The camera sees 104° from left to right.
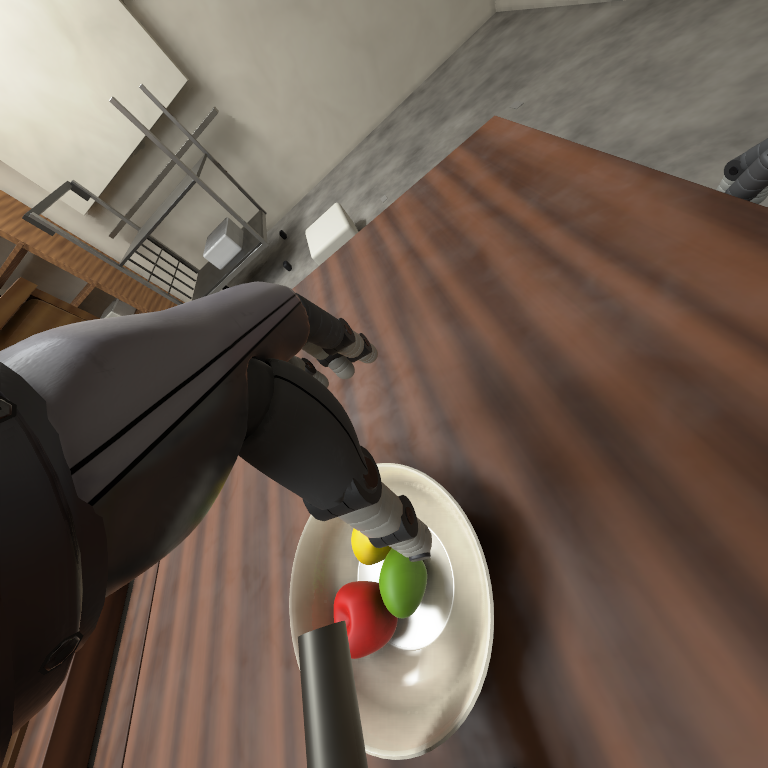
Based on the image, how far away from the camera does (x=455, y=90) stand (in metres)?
2.429

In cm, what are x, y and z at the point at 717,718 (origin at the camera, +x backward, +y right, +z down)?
(-12.9, 14.6, 14.7)

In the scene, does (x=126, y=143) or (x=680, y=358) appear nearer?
(x=680, y=358)

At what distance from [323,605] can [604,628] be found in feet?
0.594

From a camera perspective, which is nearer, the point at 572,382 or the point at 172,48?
the point at 572,382

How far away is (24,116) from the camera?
2.294 m

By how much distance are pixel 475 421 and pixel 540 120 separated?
2.260 m

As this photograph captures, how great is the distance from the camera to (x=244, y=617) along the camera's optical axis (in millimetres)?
285

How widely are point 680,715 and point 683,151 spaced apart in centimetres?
178.6

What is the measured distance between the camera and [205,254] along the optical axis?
253.8cm

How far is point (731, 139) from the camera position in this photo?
1066 mm

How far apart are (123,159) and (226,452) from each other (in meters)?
3.971

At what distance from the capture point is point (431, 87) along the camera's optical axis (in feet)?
8.925

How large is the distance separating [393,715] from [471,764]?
0.048 m

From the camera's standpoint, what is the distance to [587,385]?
0.212 m

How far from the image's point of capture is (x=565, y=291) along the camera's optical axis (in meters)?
0.252

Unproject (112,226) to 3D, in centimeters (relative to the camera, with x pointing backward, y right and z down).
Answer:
(-305.1, -281.5, -163.3)

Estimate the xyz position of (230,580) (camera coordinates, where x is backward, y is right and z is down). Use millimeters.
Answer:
(-315, -164, 211)

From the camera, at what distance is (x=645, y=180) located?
257 mm

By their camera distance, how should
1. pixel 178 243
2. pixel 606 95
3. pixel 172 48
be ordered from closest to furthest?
pixel 606 95 → pixel 172 48 → pixel 178 243

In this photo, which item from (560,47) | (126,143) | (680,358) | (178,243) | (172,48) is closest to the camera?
(680,358)

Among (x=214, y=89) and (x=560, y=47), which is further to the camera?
(x=214, y=89)

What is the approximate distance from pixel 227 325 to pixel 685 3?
9.229ft
